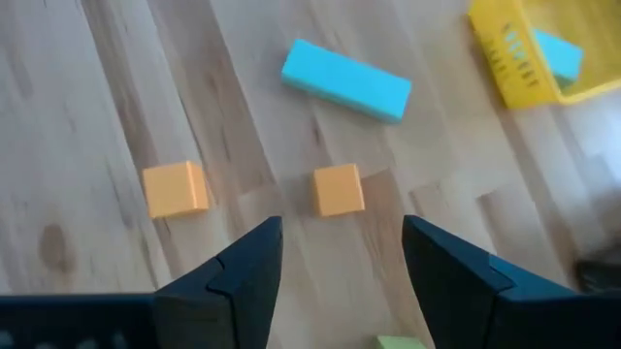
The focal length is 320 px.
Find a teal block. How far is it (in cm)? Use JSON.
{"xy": [343, 80], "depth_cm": 22.0}
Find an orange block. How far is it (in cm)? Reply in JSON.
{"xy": [176, 188], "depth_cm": 18.7}
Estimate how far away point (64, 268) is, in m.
0.204
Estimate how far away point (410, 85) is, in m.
0.240
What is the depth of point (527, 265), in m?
0.233
